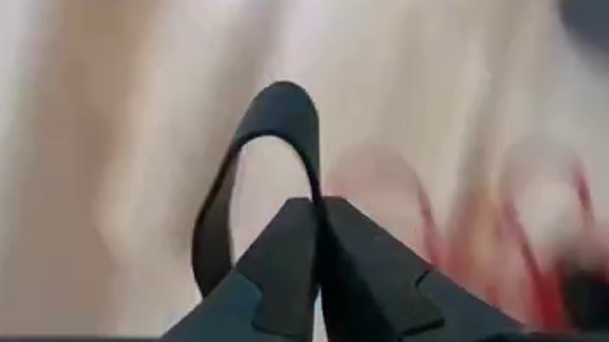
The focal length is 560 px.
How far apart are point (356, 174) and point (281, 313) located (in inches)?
6.37

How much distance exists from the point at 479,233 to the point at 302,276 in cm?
17.9

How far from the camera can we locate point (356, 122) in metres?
0.222

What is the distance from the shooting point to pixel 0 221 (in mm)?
191

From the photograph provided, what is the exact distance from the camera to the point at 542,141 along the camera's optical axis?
0.243 meters

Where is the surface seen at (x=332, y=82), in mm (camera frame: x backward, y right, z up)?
(-219, 10, 35)

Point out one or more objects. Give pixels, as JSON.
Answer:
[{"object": "dark band", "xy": [250, 167]}]

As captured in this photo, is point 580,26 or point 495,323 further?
point 580,26

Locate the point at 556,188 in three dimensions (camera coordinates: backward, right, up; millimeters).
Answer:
(-245, 106, -7)

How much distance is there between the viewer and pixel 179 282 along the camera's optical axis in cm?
20.8

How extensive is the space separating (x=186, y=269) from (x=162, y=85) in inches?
2.70

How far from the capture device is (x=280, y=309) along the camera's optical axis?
0.065 metres

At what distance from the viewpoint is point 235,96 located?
0.688 feet

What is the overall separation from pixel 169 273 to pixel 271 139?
0.062 m

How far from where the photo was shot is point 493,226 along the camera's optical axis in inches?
9.40

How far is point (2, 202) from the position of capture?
191 millimetres

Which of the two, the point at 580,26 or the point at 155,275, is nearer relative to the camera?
the point at 155,275

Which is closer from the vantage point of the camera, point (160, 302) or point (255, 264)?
point (255, 264)
